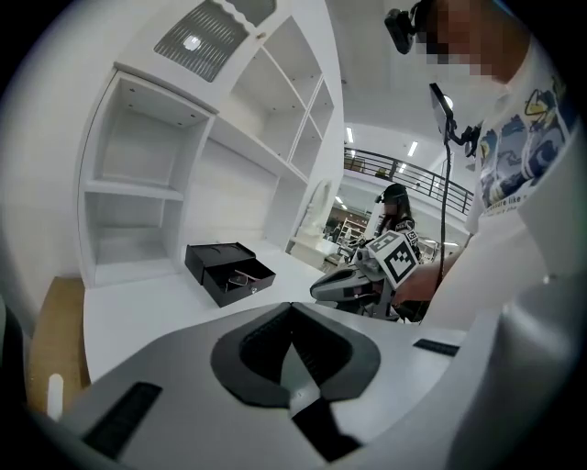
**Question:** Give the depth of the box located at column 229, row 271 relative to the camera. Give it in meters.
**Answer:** 0.475 m.

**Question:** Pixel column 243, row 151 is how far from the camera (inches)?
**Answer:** 23.1 in.

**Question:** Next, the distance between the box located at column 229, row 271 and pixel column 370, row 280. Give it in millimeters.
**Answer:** 449 mm.

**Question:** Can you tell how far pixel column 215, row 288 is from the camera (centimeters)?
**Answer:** 34.3 cm.

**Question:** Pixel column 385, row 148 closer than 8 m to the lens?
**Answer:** Yep.

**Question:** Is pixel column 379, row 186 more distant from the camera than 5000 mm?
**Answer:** Nope.

